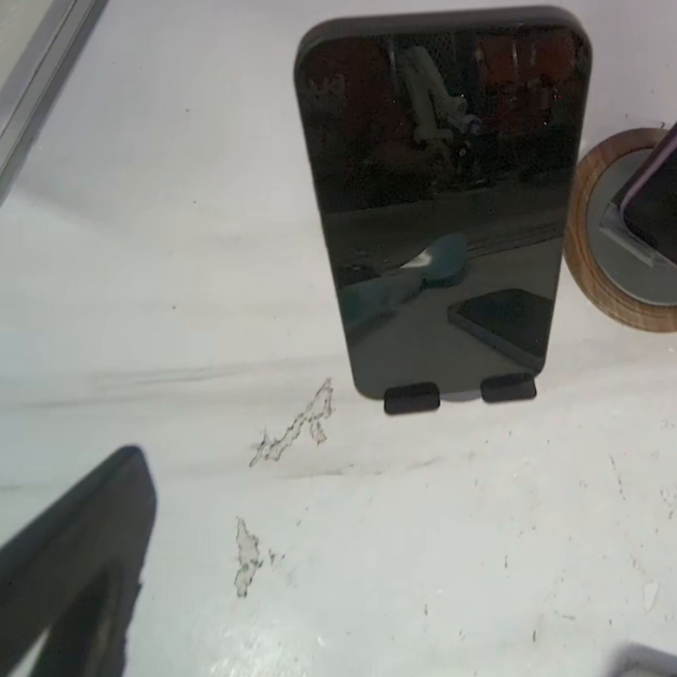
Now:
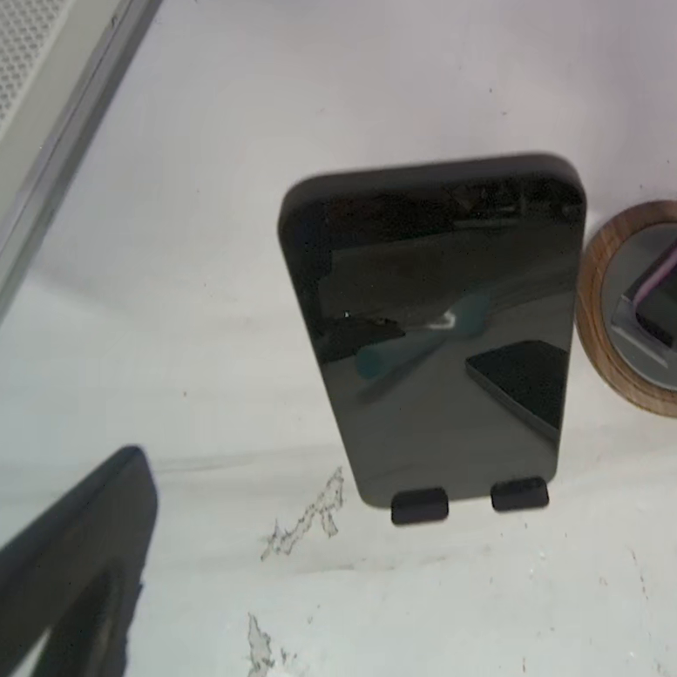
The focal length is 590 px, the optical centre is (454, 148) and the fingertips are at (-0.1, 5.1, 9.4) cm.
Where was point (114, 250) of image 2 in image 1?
[103, 167]
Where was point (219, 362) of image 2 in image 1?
[207, 278]
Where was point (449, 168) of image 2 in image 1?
[464, 15]
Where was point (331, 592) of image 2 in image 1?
[319, 496]
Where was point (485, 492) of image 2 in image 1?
[476, 386]
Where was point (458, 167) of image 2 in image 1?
[473, 14]
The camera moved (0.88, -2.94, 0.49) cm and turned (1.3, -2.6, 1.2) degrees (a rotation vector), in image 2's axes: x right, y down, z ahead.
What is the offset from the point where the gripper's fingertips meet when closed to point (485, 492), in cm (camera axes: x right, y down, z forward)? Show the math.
Same point in image 1: (476, 386)
Lens distortion: small
Without the rotation = (476, 386) rotated by (-1.3, 2.6, -1.2) degrees = (508, 402)
Shift in y = 402 - 492 = -90 px
Pixels from centre = 402 - 148 = 254 px
Depth = (focal length * move down - pixels from centre * move ahead) / shift = (590 * (-2.94) - 254 * 0.49) / (-90) = (-1734.6 - 124.46) / (-90) = -1859.06 / (-90) = 20.7 cm
Right of the camera ≈ 1.1 cm
Down from the camera ≈ 11.4 cm
From the fingertips = (right, down, depth) - fingertips = (1.1, 11.4, 20.7) - (-0.1, 5.1, 9.4) = (1.2, 6.3, 11.3) cm
Is that point where the fingertips would close? no
